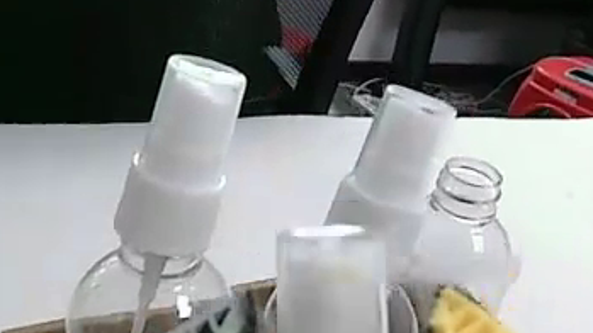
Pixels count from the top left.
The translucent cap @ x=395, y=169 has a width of 18 mm.
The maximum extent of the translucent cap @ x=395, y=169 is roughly 27 mm.
